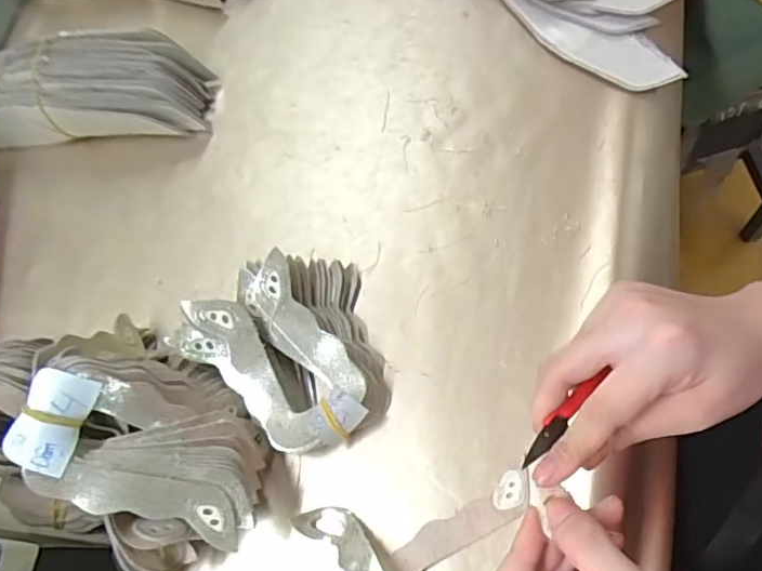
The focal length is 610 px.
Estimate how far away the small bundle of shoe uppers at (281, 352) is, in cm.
40.4
